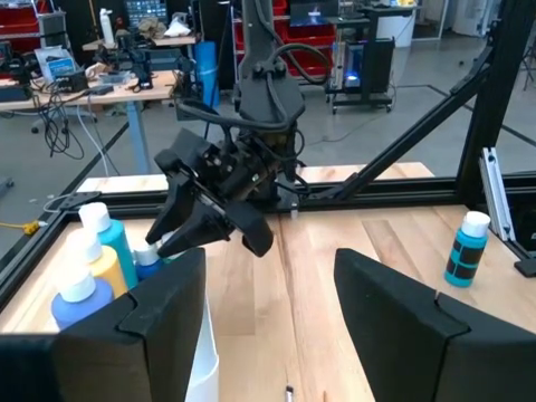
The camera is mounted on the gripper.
- Would you say the teal bottle @ <466, 251> is less than 200mm from the gripper's fingertips?
- no
